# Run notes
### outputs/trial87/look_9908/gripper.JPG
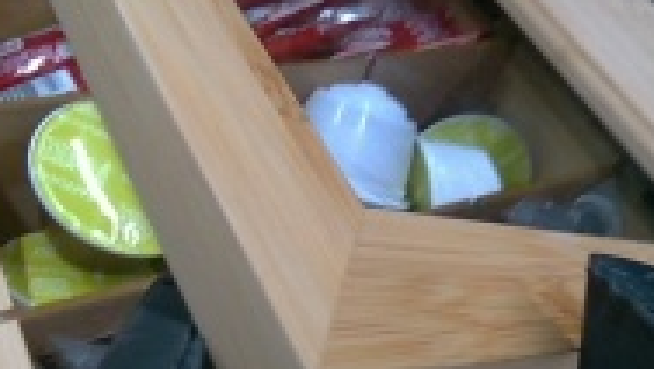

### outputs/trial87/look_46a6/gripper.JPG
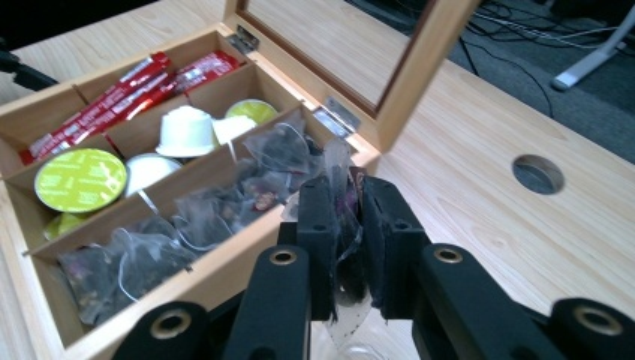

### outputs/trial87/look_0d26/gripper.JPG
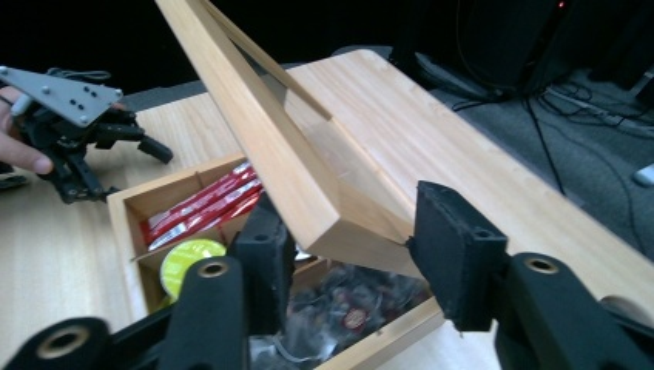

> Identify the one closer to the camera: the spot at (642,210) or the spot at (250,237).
the spot at (250,237)
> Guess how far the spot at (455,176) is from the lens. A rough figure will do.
~43 centimeters
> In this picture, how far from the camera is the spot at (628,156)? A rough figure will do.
~141 centimeters
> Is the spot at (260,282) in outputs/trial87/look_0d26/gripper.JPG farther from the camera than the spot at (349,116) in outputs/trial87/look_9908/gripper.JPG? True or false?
false
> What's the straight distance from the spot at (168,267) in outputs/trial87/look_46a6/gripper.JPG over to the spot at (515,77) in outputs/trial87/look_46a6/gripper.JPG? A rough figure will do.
~163 centimeters
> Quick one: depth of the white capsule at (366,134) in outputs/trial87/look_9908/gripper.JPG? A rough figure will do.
~25 centimeters
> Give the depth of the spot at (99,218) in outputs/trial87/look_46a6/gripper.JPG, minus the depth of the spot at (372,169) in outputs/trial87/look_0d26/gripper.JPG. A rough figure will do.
-12 centimeters
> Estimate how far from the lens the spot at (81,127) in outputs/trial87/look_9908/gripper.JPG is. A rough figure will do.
~22 centimeters
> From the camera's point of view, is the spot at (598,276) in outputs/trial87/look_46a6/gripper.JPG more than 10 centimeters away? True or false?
true
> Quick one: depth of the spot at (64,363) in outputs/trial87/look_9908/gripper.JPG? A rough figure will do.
~18 centimeters
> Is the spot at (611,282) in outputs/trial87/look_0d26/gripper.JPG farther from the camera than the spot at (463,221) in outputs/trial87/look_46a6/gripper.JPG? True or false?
true
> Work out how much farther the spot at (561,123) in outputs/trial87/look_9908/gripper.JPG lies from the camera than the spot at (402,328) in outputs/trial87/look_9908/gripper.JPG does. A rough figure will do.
~20 centimeters
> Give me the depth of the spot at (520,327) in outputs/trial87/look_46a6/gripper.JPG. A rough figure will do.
~5 centimeters
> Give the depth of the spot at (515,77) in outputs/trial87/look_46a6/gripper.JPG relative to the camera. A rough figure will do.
~141 centimeters
